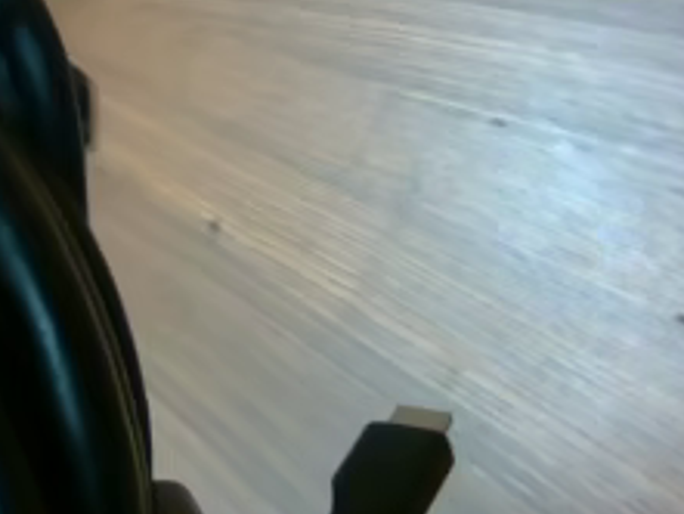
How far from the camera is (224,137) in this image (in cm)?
53.6

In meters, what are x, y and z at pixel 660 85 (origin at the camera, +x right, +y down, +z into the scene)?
(0.108, -0.062, 0.385)

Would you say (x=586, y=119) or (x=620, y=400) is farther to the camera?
(x=586, y=119)

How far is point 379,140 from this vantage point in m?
0.463

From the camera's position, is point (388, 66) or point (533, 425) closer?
point (533, 425)

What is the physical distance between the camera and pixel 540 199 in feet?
1.314

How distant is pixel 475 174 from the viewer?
0.424 m

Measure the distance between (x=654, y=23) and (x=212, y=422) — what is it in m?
0.248

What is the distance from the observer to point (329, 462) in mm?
422

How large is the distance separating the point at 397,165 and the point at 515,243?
0.071 m

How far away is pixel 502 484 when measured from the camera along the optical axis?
0.374 metres

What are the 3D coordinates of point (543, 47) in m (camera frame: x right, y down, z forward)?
(0.077, -0.084, 0.422)

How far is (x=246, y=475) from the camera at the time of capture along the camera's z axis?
449 mm

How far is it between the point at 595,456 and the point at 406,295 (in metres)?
0.100

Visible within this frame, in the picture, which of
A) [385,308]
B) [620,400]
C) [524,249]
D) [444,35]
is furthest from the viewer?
[444,35]

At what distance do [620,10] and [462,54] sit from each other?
6.7 cm

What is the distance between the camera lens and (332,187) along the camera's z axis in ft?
1.549

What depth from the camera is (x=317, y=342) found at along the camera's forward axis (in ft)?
1.468

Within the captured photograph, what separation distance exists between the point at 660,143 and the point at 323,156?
15.6 centimetres

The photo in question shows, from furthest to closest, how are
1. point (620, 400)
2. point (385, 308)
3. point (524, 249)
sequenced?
point (385, 308) > point (524, 249) > point (620, 400)

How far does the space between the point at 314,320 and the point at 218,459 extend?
0.077 m

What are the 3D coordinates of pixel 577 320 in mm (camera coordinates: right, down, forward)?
(77, 20, 376)
